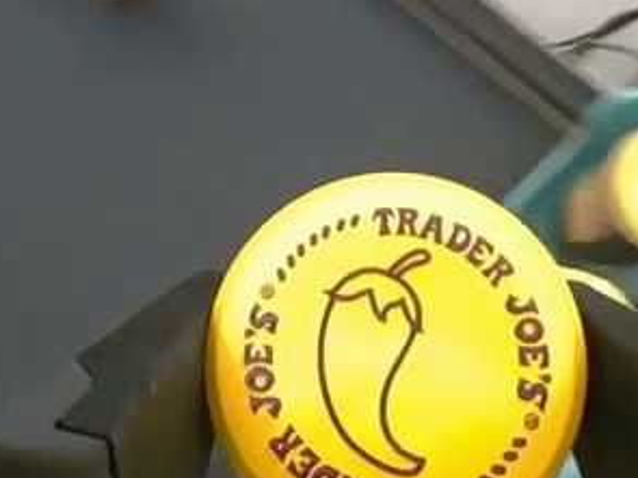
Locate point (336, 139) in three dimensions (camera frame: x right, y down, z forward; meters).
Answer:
(0.009, -0.053, 0.368)

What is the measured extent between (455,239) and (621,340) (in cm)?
2.3

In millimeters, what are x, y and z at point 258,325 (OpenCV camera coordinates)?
(-7, 10, 87)

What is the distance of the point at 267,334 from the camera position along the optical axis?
8.6 cm

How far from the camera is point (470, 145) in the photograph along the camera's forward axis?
363 millimetres

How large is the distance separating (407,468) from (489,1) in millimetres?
325

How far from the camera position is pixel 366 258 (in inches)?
3.41

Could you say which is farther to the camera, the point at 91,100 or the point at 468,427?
the point at 91,100

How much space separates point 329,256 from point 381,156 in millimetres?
283

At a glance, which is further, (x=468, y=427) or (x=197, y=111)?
(x=197, y=111)

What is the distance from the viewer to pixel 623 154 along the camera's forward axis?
0.257 meters

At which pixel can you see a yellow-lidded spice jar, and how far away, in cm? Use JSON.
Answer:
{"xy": [394, 366], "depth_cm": 8.4}

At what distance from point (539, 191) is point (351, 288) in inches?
9.61

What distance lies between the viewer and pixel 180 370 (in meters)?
0.077

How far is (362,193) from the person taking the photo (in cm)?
8.9

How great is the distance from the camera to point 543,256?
8.6cm

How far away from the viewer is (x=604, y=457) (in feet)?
0.288

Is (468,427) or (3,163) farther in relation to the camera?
(3,163)
